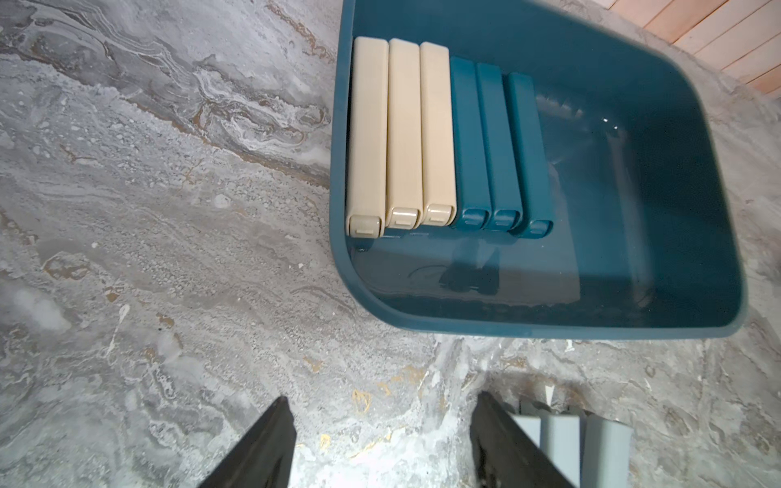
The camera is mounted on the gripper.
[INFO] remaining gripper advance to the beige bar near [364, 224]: 0.110 m
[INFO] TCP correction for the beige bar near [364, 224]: 0.013 m left, then 0.018 m up
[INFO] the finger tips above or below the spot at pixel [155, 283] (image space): below
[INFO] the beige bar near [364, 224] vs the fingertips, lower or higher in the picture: higher
